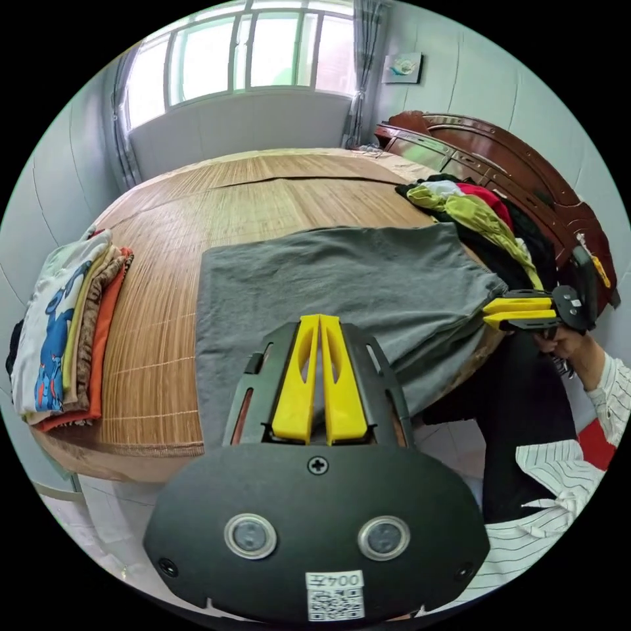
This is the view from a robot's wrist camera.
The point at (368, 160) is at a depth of 116 cm.
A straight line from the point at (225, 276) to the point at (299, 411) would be 28 cm long.
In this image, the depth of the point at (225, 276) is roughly 28 cm.
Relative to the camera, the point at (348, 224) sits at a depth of 46 cm.
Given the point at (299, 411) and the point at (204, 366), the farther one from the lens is the point at (204, 366).
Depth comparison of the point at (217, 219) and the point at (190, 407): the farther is the point at (217, 219).
